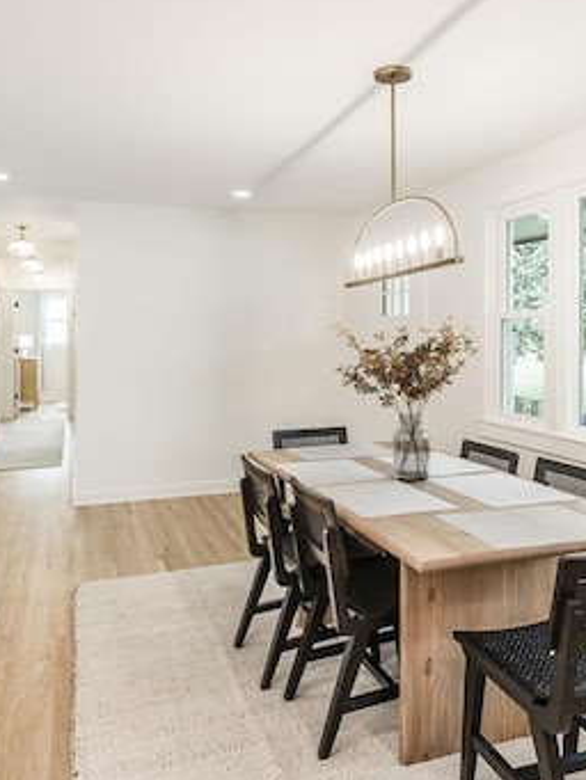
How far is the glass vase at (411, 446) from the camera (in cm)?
298.8
